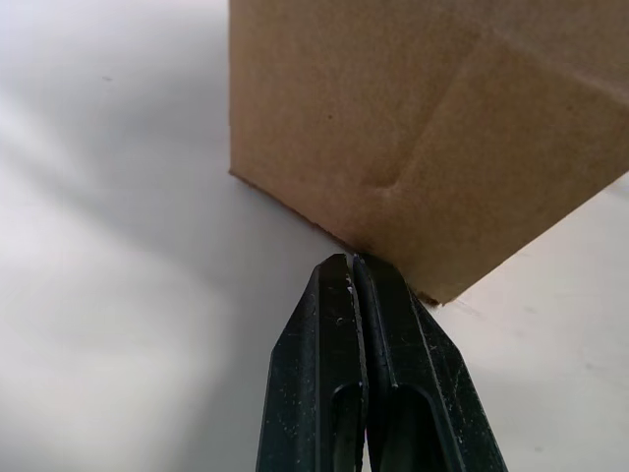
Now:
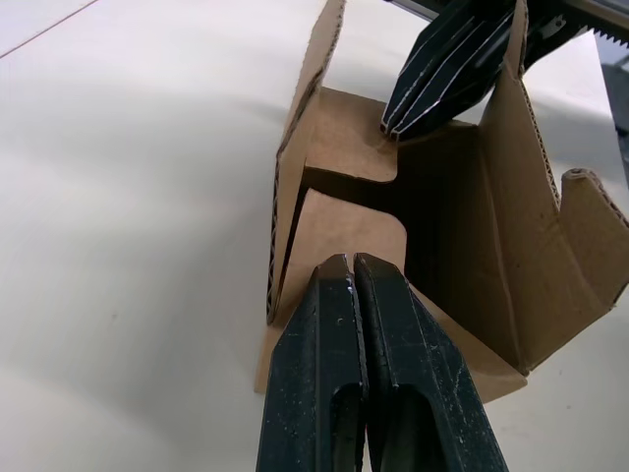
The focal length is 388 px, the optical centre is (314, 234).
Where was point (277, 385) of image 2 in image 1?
on the gripper
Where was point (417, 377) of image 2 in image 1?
on the gripper
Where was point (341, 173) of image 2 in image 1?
moved
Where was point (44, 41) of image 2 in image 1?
out of view
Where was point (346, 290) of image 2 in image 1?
on the gripper
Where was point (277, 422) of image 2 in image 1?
on the gripper
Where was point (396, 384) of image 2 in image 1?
on the gripper
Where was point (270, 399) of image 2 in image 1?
on the gripper
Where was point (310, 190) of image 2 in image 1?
moved
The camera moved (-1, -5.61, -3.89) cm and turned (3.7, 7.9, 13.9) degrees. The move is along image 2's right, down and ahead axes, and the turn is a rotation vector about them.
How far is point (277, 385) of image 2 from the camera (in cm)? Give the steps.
Match in image 1: it moves with the camera, so can't triangulate
Depth by eye ≈ 5.9 cm
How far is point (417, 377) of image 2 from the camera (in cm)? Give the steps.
Match in image 1: it moves with the camera, so can't triangulate
Depth by eye ≈ 5.7 cm
